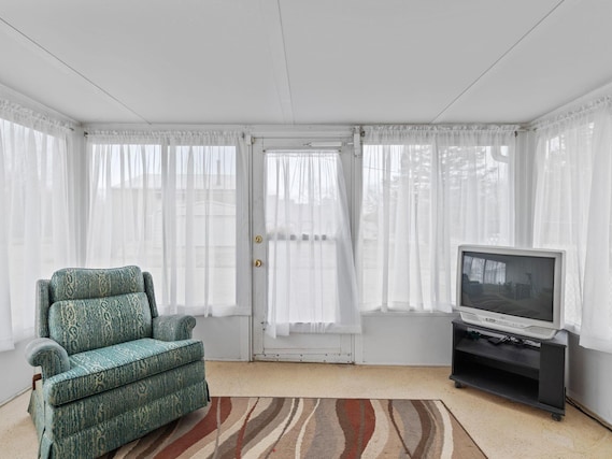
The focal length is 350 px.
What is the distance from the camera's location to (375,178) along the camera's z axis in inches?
130

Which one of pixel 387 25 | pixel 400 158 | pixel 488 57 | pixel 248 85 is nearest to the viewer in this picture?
pixel 387 25

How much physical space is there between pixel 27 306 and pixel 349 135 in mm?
2992

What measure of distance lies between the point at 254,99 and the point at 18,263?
212 cm

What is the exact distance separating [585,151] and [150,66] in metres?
3.04

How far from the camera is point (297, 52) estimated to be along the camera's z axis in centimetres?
192

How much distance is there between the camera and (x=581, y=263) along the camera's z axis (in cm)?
253

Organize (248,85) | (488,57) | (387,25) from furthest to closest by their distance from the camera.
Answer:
(248,85)
(488,57)
(387,25)

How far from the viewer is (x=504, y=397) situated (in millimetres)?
2581

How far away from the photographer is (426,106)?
280 centimetres

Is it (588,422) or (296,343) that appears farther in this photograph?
(296,343)

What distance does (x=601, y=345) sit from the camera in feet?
7.58

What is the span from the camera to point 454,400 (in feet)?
8.79

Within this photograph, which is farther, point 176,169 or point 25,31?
point 176,169

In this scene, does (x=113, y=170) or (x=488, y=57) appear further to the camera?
(x=113, y=170)

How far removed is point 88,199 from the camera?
132 inches

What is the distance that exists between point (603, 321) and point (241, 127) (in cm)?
322

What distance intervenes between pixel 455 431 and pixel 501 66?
2.30m

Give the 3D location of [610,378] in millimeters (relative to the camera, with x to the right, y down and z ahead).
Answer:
(2070, 1017, 2379)

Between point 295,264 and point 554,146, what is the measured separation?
241cm

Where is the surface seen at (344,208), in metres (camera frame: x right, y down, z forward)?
(0.36, -0.20, 3.27)

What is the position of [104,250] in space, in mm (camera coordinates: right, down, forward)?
(-1876, 201, 3286)

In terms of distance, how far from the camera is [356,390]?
9.26ft
